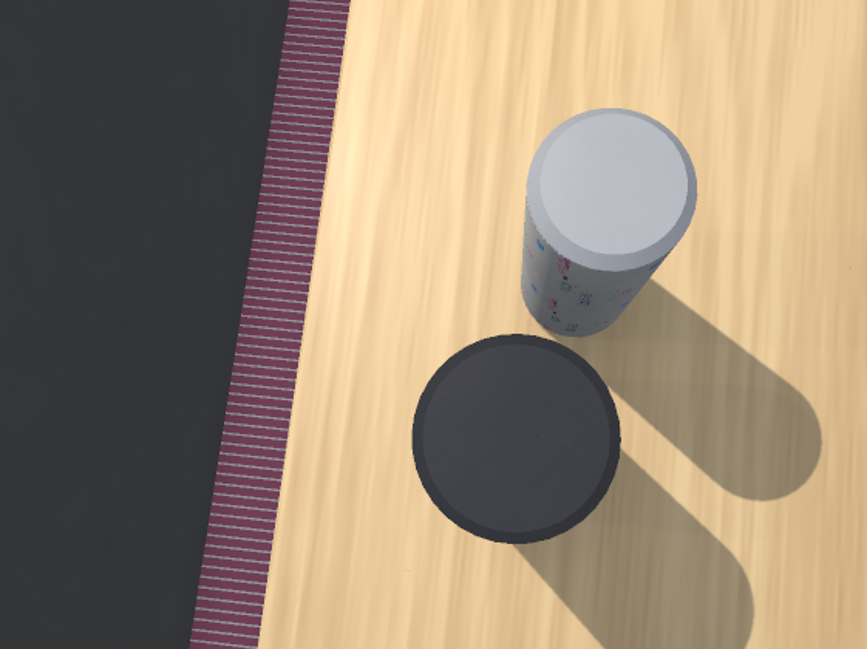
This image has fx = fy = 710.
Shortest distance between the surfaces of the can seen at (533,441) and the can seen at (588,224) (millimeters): 23
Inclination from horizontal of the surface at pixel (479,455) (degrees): 0
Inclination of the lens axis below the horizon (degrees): 78
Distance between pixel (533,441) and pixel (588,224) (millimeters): 68
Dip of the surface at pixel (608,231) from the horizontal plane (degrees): 0
